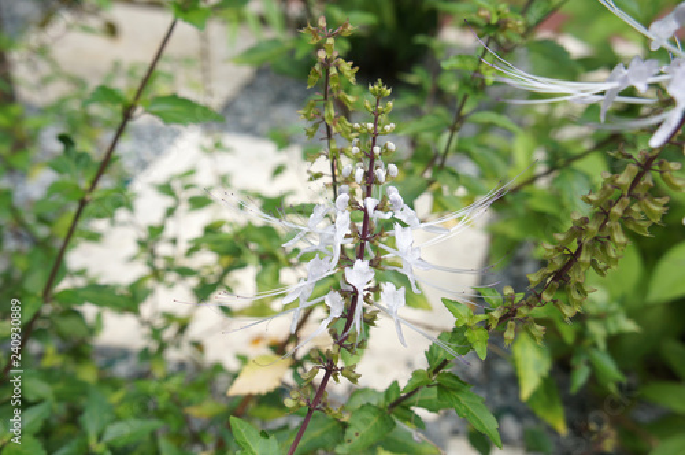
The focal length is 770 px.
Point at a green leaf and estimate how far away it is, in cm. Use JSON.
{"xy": [97, 298], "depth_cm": 50.7}
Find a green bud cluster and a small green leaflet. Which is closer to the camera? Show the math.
Green bud cluster: at (603, 230), depth ~ 29.2 cm
Small green leaflet: at (467, 406), depth ~ 33.7 cm
Compare the depths: 29.2 < 33.7
Closer: green bud cluster
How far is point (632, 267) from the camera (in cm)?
70.9
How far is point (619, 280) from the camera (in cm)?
71.4
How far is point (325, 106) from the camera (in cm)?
34.8
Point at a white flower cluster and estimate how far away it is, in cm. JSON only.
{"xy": [362, 246], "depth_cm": 30.7}
